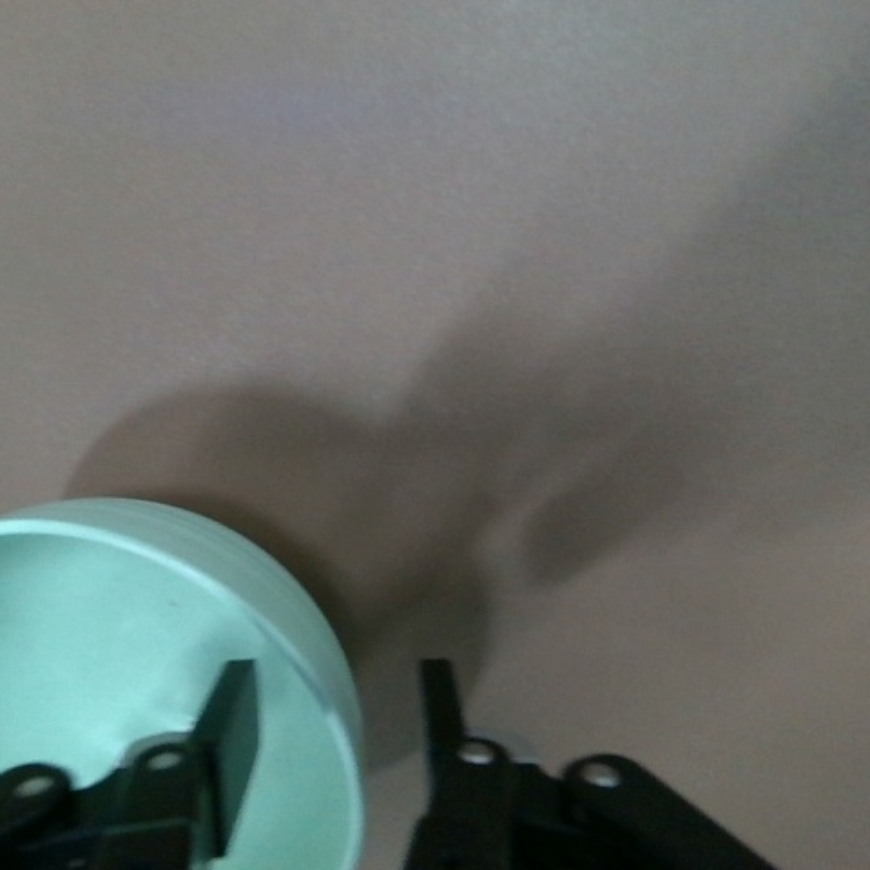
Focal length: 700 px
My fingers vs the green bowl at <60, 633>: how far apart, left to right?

8 cm left.

